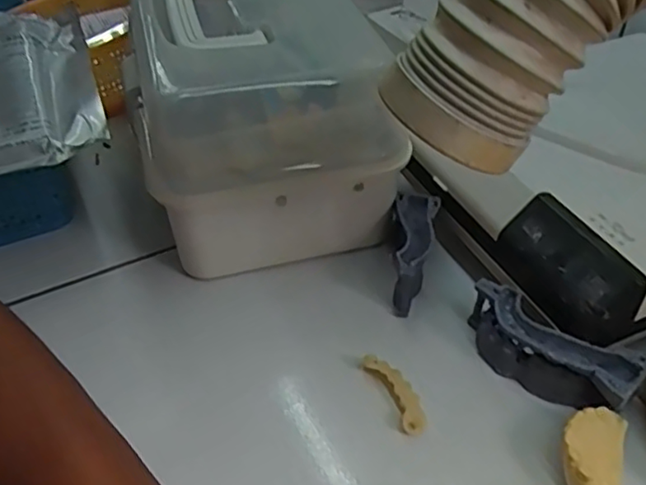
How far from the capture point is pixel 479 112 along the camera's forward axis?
9.08 inches

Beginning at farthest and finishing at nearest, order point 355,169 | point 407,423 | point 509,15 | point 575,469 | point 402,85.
point 355,169 > point 407,423 > point 575,469 > point 402,85 > point 509,15

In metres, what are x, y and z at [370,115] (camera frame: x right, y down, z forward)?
(0.026, -0.072, 0.357)

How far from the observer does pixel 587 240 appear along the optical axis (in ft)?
1.050

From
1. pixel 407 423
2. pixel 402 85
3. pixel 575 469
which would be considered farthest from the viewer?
pixel 407 423

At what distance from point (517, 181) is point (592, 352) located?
97 millimetres

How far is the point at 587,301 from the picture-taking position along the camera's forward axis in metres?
0.313

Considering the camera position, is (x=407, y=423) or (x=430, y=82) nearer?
(x=430, y=82)

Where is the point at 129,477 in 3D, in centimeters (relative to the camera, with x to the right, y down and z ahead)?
(-7.4, 9.0, 23.6)

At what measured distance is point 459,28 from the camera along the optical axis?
22.9cm

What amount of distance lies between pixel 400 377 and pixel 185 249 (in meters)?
0.143

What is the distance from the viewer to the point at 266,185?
0.347 m

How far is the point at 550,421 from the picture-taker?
322 millimetres

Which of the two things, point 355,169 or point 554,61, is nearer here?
point 554,61

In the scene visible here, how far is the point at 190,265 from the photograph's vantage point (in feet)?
1.243

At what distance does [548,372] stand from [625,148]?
0.146 m

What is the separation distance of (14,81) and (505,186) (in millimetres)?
305

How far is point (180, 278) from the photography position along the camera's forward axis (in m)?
0.390

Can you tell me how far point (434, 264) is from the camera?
400 millimetres

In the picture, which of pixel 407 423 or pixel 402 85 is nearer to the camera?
pixel 402 85

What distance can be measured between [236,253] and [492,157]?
0.183m

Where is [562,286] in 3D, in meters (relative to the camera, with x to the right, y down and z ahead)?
(0.120, 0.022, 0.324)
